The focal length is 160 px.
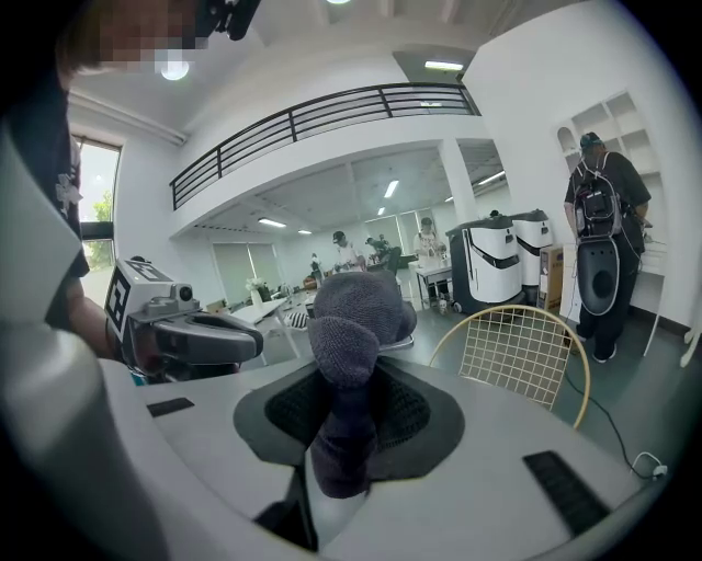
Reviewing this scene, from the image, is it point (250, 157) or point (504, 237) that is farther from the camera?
point (250, 157)

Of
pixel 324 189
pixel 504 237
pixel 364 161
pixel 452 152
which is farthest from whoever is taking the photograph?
pixel 324 189

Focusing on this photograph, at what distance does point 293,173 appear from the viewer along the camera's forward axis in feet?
7.07

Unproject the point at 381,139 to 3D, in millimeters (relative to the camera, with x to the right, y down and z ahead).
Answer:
(389, -1839, 1888)

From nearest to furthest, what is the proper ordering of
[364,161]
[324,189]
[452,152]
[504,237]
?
1. [504,237]
2. [452,152]
3. [364,161]
4. [324,189]

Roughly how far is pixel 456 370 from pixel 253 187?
3337 millimetres

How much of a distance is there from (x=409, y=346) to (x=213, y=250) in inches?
195.59

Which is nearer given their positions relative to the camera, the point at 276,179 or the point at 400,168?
the point at 276,179

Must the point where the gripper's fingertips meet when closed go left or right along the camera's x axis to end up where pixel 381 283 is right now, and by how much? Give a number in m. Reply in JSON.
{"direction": "right", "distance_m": 0.025}

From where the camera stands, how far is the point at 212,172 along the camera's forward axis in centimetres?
227.7

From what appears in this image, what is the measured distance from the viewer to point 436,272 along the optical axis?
7.529 ft

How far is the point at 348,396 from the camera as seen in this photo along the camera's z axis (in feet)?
0.29

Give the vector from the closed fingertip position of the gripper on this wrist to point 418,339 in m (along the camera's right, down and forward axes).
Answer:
(0.709, 0.643, 1.529)

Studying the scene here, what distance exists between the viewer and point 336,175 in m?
2.92

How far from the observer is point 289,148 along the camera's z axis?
1990 mm

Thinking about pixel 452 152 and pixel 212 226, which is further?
pixel 212 226

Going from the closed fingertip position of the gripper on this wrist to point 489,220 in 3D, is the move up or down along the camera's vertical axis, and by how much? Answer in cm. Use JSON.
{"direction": "up", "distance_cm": 57.3}

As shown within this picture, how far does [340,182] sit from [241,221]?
2880 millimetres

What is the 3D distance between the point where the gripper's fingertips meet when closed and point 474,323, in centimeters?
200.9

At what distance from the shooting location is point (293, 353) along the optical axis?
1949mm

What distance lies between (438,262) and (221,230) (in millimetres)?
5470

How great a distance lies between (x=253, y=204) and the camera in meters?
2.86

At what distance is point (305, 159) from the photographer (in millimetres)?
2019

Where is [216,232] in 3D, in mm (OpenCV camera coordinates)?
(-3794, -1151, 3804)

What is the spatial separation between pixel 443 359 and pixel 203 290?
477.0cm

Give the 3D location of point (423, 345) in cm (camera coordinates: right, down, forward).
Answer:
(70.7, 71.2, 149.7)

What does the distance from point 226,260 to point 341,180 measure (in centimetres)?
385.8
